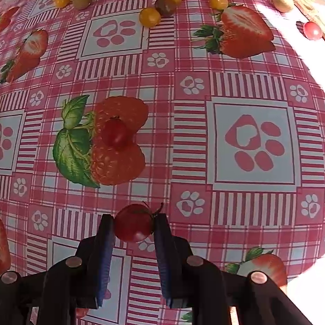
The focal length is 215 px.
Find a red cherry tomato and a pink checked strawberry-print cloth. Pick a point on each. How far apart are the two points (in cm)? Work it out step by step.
Red cherry tomato: at (133, 222), depth ≈ 11.9 cm
Pink checked strawberry-print cloth: at (253, 145), depth ≈ 14.2 cm
Difference in the image plane ≈ 10.2 cm
Depth difference = 14.2 - 11.9 = 2.3 cm
Total distance = sqrt(difference in the image plane^2 + depth difference^2) = sqrt(10.2^2 + 2.3^2) = 10.5 cm
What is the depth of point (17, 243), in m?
0.181
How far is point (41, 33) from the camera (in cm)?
23.2
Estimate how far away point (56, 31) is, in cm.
22.4
